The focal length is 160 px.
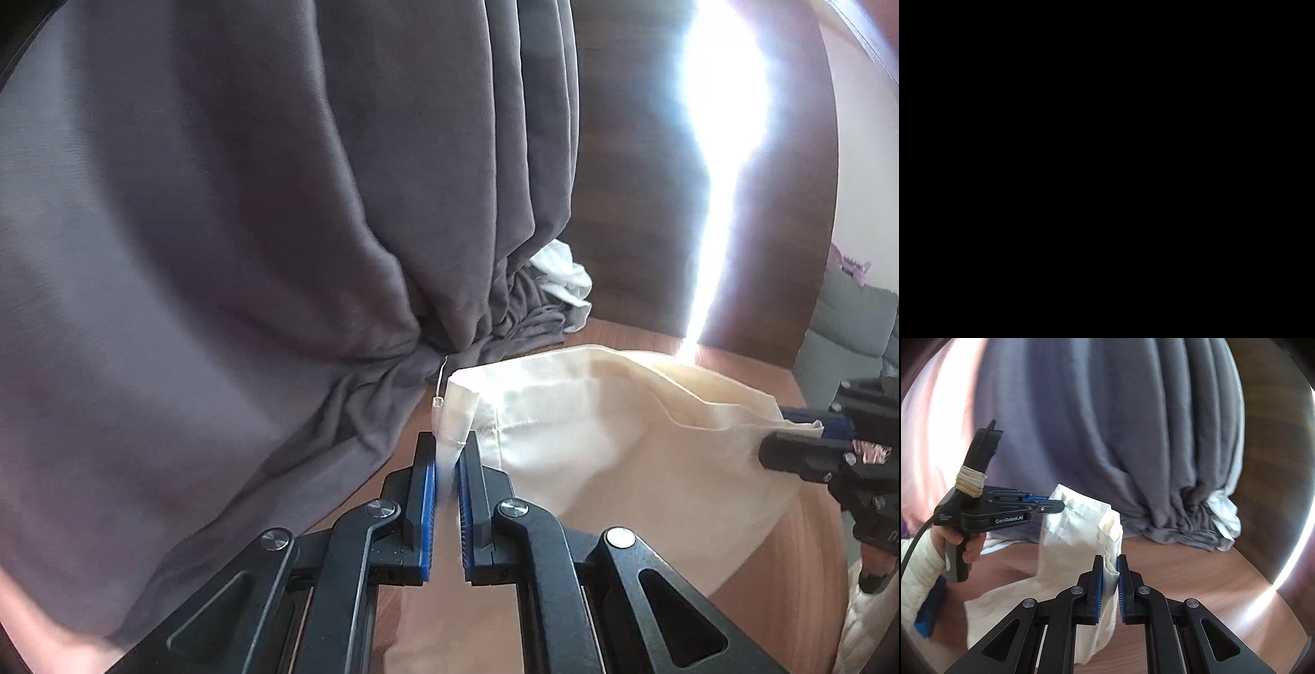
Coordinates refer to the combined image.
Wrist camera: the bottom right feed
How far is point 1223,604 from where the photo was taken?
0.795 feet

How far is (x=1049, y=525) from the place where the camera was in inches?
8.80

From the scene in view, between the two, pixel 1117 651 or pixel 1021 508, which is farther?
pixel 1117 651

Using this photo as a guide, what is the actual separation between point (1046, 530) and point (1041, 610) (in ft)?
0.557

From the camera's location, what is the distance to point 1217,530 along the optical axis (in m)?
0.400

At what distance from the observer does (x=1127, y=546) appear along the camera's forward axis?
43.5 cm

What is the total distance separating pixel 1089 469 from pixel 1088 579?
1.070ft

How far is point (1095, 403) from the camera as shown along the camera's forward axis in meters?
0.299

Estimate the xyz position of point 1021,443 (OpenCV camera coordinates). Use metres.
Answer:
(-0.185, -0.154, 0.286)

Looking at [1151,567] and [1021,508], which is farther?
[1151,567]

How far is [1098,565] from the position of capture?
0.344 ft

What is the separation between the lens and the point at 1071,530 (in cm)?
21.6

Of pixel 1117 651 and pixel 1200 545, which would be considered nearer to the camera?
pixel 1117 651

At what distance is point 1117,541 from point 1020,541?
16.07 inches

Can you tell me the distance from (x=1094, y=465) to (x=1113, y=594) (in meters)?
0.305

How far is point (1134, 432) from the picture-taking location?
315 millimetres

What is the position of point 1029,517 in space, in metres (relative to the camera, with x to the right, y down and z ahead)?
(-0.085, 0.003, 0.160)
